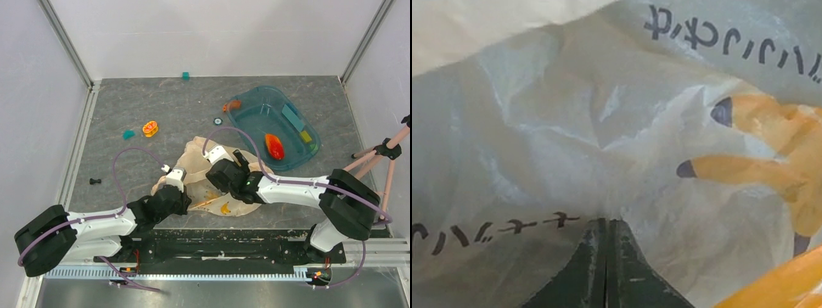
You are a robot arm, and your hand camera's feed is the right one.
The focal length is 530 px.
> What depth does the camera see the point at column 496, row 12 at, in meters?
0.144m
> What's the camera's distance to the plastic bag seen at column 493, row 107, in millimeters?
145mm
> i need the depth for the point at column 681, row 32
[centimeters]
15.7cm
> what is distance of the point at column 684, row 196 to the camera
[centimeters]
15.3cm
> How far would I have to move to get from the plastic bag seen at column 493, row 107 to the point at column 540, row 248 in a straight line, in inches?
1.6in
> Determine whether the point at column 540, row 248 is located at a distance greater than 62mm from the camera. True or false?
True
